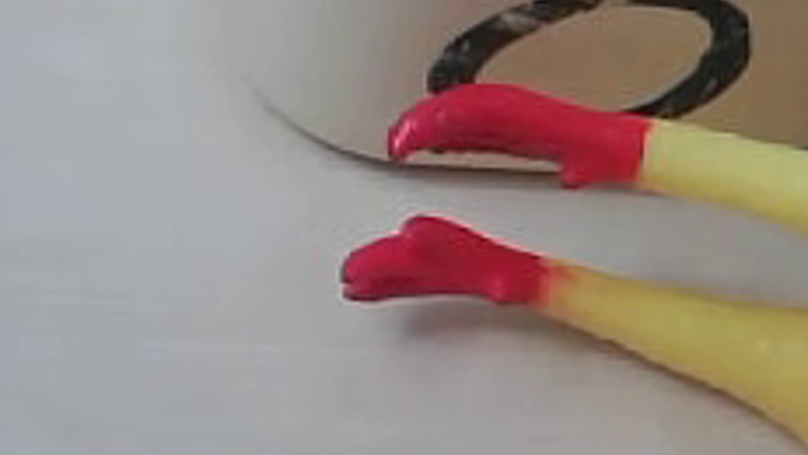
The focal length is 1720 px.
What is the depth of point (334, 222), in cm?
38.8
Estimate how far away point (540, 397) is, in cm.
37.1
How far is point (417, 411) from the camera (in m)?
0.36
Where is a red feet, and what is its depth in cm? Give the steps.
Location: (596, 145)
Opposite edges: (403, 115), (642, 149)
Span in the image = √((642 − 403)² + (149 − 115)²) = 241 px
Real span ≈ 4.4 cm
Distance = focal length × real span ÷ span in the image = 1720 × 4.4 ÷ 241 = 31.4 cm
